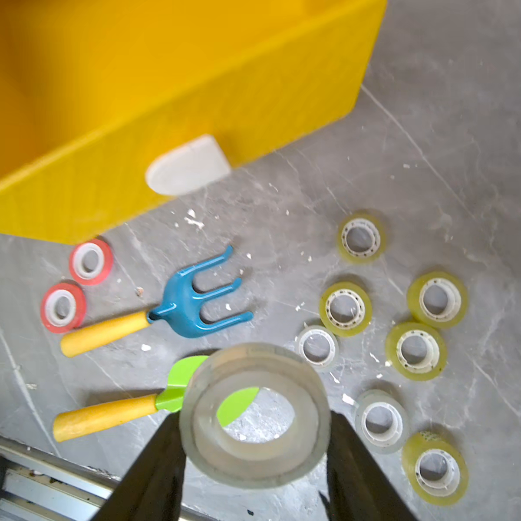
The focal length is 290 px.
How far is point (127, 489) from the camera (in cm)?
6.4
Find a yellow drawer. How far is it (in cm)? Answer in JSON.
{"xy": [77, 87], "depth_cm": 18.4}
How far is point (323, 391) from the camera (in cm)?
8.7
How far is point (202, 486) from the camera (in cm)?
29.7
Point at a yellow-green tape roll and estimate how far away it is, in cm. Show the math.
Pixel: (439, 491)
Opposite edges: (414, 489), (455, 448)
Size in the image = √((455 − 414)² + (489 − 448)²) = 58 px
True size ≈ 4.8 cm
Depth = focal length × true size / size in the image = 290 × 4.8 / 58 = 24.0 cm
